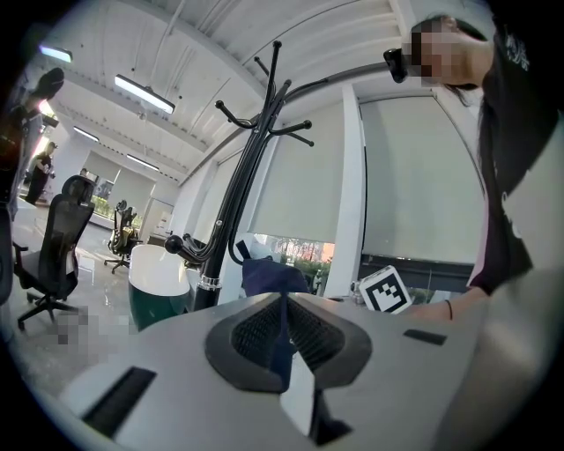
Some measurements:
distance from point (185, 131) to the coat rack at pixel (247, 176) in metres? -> approx. 3.33 m
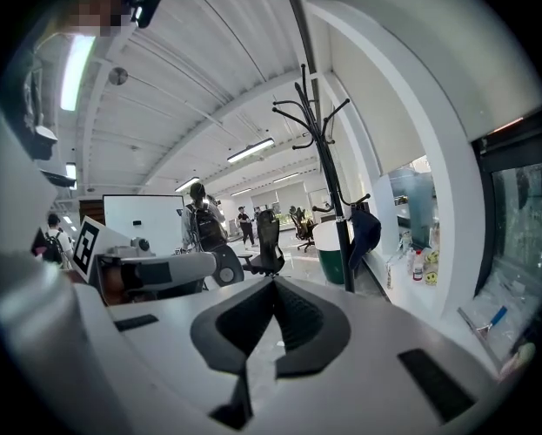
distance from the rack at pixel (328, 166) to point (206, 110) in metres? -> approx. 2.30 m
